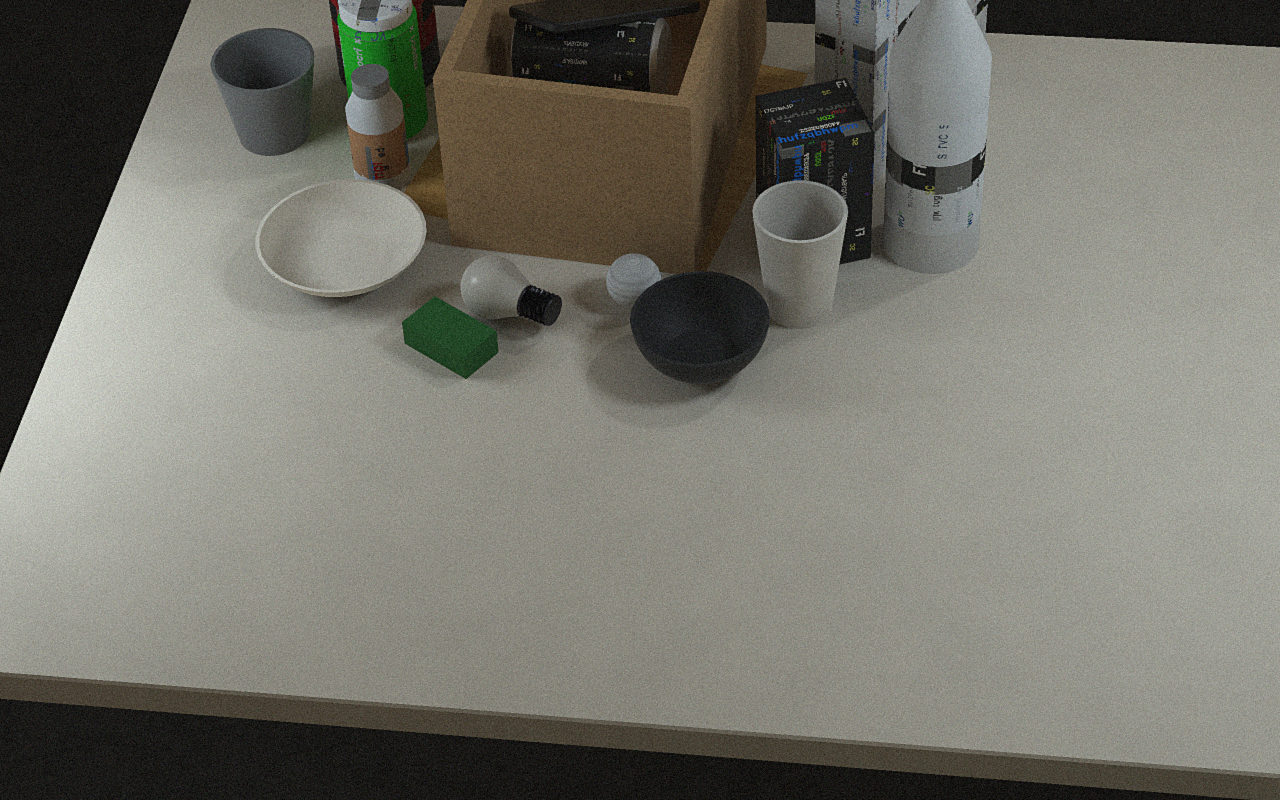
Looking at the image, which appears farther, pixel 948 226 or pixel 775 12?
pixel 775 12

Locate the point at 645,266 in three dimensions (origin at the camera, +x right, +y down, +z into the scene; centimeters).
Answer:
(0.4, -10.3, 211.8)

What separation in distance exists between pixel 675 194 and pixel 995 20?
1.51m

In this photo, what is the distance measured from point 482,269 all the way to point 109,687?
44.2cm

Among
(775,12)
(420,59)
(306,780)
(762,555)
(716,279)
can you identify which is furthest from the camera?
(775,12)

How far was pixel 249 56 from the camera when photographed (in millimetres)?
2296

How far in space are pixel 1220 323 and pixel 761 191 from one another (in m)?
0.37

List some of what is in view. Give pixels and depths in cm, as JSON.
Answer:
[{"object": "bottle", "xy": [377, 128], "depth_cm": 220.4}, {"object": "ball", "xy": [631, 278], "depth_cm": 211.3}]

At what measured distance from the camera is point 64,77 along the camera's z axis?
3.51 m

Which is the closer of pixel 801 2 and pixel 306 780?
pixel 306 780

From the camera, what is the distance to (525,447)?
80.33 inches

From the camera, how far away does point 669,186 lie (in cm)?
210.7

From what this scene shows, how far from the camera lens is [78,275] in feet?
10.62

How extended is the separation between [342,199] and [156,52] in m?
1.40

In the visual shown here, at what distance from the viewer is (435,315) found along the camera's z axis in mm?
2112

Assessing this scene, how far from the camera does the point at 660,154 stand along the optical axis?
208.6cm

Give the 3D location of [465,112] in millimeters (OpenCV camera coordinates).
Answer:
(-134, -220, 2100)

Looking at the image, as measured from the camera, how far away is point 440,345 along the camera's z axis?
2.09 m
